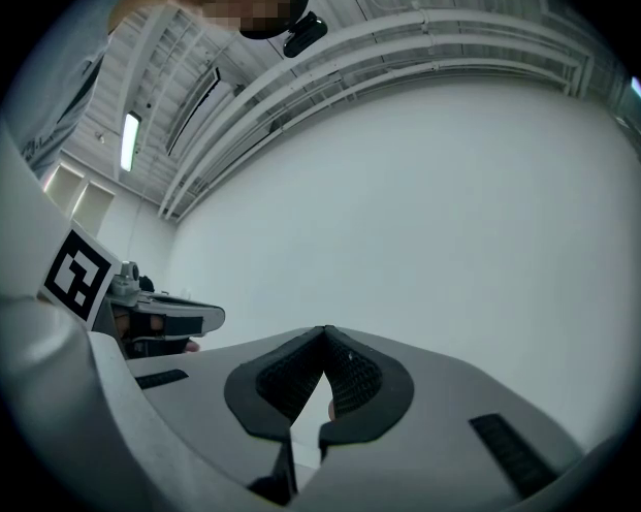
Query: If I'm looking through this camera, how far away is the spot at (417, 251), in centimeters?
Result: about 42.5 centimeters
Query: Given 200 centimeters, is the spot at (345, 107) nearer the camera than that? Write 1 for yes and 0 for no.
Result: 1
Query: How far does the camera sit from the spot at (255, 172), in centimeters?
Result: about 121.3 centimeters
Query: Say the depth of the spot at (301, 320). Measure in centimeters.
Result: about 55.3 centimeters
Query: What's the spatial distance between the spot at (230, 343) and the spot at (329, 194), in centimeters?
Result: about 92.6 centimeters
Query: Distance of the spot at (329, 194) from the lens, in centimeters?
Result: about 67.8 centimeters
